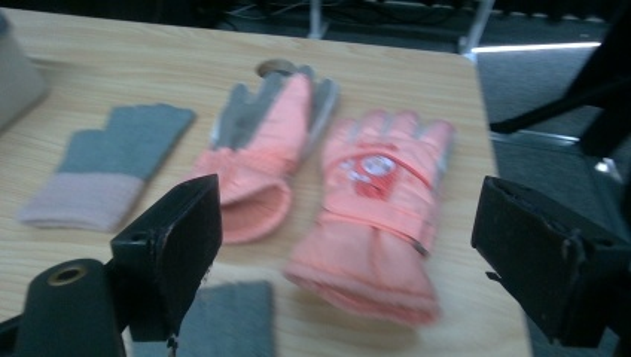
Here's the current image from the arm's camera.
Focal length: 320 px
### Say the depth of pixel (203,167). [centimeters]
25.4 centimeters

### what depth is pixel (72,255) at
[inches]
9.8 inches

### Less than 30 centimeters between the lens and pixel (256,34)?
no

